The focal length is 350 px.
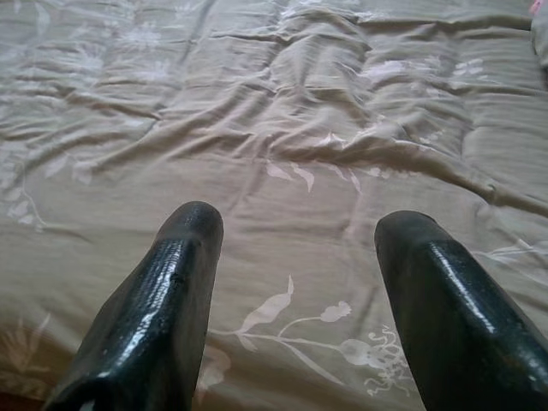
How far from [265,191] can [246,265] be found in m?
0.098

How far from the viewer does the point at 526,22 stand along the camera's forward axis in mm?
576

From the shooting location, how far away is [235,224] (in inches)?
15.34

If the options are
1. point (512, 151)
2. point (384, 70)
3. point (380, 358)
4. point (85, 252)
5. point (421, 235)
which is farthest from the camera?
point (384, 70)

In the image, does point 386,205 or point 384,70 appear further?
point 384,70

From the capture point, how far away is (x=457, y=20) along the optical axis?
0.595 m

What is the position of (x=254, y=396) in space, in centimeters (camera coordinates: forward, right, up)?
(31.6, -2.3, -17.9)

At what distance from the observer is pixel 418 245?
0.256ft

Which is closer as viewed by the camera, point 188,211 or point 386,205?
point 188,211

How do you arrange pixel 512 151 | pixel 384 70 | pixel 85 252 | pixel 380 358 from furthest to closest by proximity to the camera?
1. pixel 384 70
2. pixel 512 151
3. pixel 85 252
4. pixel 380 358

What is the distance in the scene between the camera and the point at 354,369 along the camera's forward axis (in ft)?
1.015

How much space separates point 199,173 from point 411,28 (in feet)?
1.498

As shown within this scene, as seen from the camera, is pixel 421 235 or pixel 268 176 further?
pixel 268 176

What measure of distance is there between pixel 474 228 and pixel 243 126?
0.314m

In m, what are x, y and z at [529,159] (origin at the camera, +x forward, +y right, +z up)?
(0.433, 0.320, 0.058)

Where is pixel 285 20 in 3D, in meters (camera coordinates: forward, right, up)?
(0.614, 0.011, 0.334)

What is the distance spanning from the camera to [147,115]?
490 mm

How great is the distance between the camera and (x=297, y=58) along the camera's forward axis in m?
0.553

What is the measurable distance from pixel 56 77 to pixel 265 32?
35.3cm

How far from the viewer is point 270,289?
34.7cm

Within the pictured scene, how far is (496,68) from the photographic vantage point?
53.2cm

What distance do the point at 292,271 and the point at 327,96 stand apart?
0.278 meters

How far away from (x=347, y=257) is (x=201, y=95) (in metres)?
0.326
